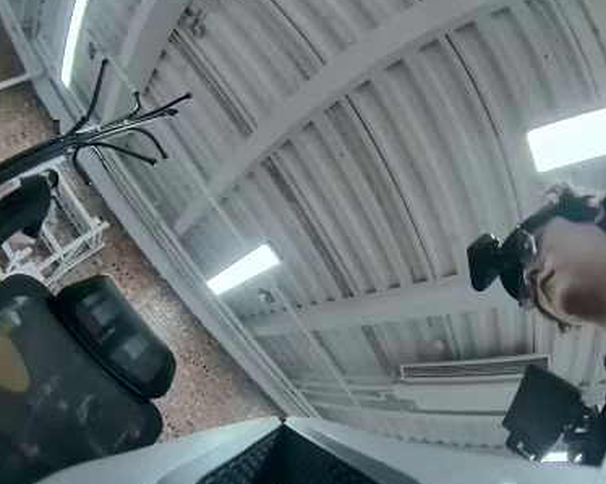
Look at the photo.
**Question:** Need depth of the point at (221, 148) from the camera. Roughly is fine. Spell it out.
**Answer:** Seven feet

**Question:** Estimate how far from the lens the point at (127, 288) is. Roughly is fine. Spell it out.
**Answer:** Eight feet

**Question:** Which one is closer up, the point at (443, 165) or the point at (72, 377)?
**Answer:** The point at (72, 377)

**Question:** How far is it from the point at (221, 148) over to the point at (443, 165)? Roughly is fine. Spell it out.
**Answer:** Six feet

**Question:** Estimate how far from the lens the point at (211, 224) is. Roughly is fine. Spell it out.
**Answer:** Nine feet

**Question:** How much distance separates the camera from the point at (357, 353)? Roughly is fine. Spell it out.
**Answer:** Nine feet

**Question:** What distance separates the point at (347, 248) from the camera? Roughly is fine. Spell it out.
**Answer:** Seven feet

